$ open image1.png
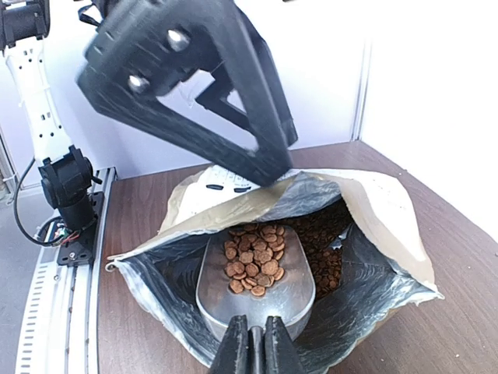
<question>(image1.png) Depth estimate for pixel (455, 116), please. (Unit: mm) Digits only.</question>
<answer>465</answer>
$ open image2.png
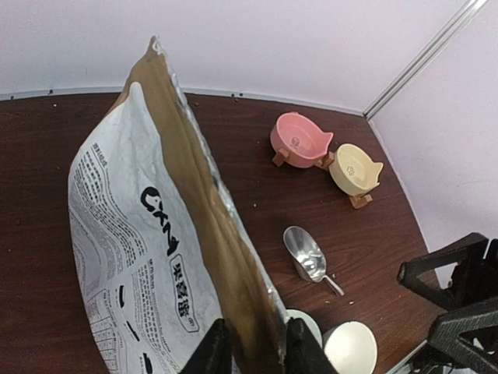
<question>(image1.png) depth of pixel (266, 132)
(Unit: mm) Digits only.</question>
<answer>95</answer>
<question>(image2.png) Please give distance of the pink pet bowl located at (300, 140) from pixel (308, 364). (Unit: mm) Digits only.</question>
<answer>556</answer>
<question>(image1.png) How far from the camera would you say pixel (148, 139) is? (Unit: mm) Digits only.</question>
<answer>605</answer>
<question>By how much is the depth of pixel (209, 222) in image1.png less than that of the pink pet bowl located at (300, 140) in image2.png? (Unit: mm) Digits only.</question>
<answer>448</answer>
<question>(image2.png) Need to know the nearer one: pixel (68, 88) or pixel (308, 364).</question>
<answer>pixel (308, 364)</answer>
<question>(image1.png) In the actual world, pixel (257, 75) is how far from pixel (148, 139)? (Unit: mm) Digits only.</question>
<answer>585</answer>
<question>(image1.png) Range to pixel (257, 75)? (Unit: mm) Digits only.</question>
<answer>85</answer>
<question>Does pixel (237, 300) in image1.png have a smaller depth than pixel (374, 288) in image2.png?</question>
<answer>yes</answer>
